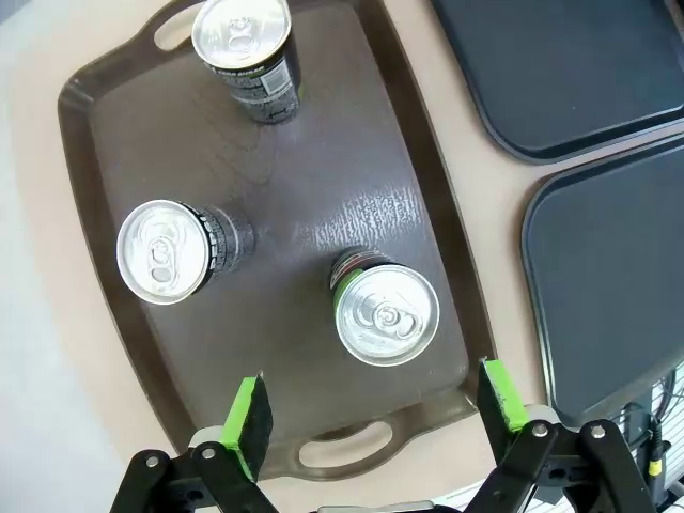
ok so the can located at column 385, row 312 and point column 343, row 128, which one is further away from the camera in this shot Point column 343, row 128.
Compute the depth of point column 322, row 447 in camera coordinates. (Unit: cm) It's about 32.3 centimeters away.
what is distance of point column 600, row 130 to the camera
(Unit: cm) 29.9 centimeters, roughly.
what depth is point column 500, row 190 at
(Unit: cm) The camera is 30.4 centimeters from point column 500, row 190.
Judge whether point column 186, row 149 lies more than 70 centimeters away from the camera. No
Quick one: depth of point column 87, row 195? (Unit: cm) I'd estimate 26.3 centimeters.
